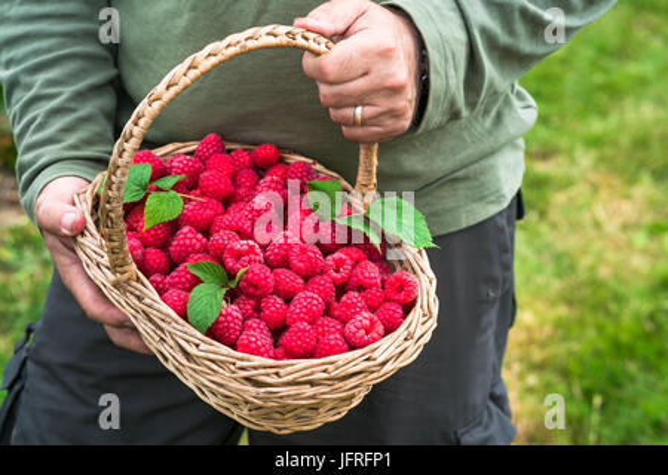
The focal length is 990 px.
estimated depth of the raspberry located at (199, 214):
81.7 centimetres
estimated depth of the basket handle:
72.0 centimetres
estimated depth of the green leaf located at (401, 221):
77.5 centimetres
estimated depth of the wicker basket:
72.1 centimetres
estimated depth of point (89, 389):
92.4 centimetres
